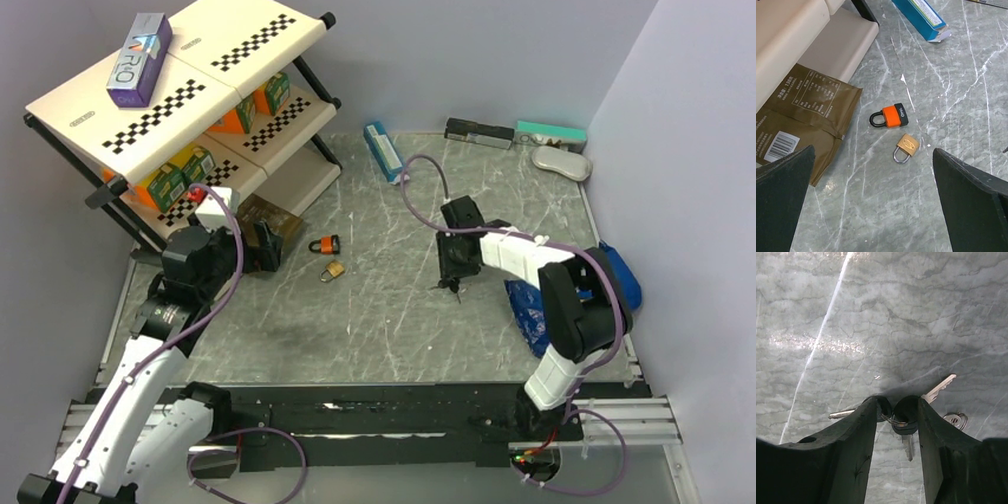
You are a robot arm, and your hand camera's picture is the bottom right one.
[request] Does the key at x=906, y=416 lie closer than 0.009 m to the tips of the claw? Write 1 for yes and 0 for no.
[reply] 0
